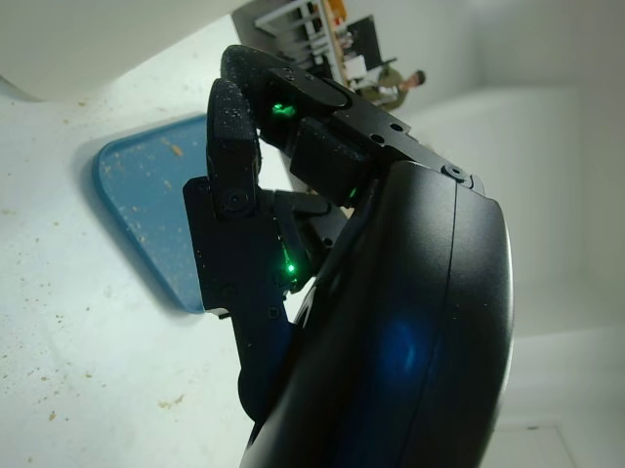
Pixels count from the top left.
The point at <548, 216> sits 3.30 m from the camera.
The camera is separated from the point at <538, 131> by 3.10 m.
Comparing the point at <521, 406> and the point at <128, 173>, the more distant object is the point at <521, 406>.
